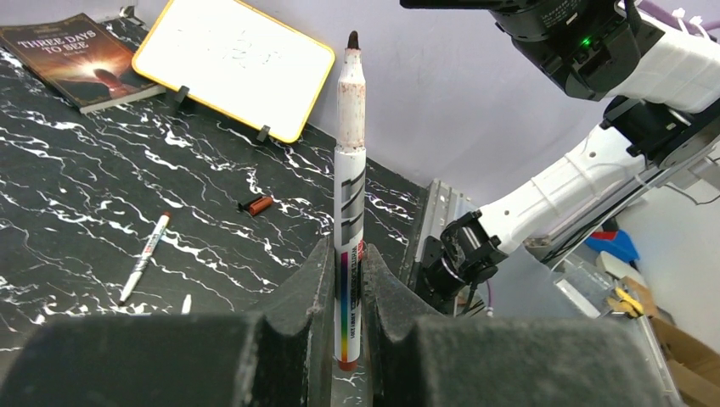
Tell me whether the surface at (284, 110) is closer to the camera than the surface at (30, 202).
no
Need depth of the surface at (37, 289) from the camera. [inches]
14.2 in
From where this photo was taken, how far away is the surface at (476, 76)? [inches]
26.0 in
